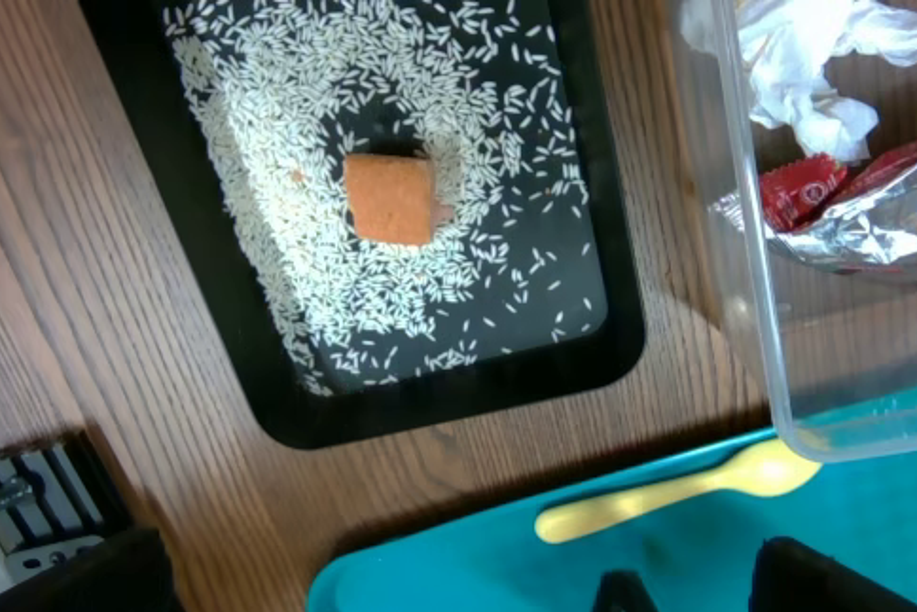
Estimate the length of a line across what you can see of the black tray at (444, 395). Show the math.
Real size ~ 19.4 cm
Edge pixels: (175, 229), (612, 144)
Size in pixels = sqrt((612 - 175)**2 + (229 - 144)**2) = 445 px
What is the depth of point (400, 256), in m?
0.30
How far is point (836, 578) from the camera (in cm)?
7.7
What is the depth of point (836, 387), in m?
0.32
